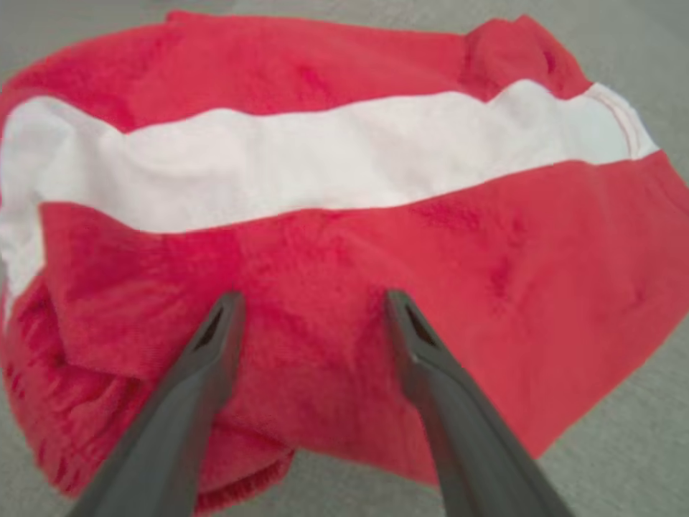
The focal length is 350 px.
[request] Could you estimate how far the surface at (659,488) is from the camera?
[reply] 5.6 inches
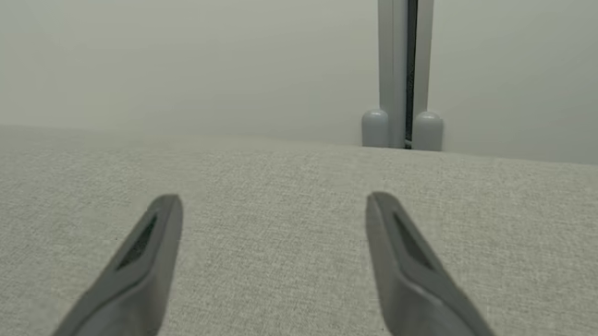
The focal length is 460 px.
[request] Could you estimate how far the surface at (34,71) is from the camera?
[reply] 31.4 inches
